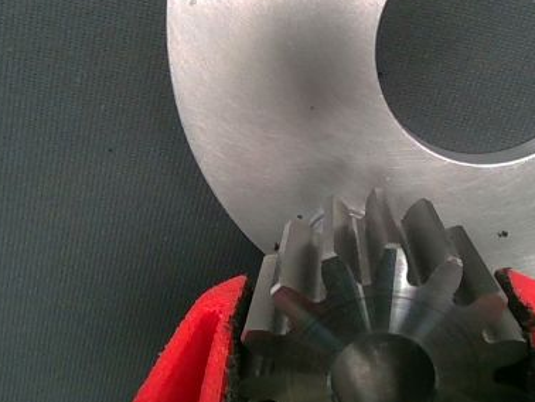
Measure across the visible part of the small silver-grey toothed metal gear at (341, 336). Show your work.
True size ≈ 3.7 cm
Edges: (248, 314), (495, 372)
Size in the image = √((495 − 248)² + (372 − 314)²) = 254 px
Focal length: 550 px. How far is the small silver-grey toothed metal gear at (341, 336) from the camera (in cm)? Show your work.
Depth = focal length × true size / size in the image = 550 × 3.7 / 254 = 8.0 cm
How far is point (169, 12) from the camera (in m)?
0.104
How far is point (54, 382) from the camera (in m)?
0.136
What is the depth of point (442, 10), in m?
0.112
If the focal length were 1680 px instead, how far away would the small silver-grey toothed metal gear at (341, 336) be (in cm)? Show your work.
Depth = focal length × true size / size in the image = 1680 × 3.7 / 254 = 24.5 cm
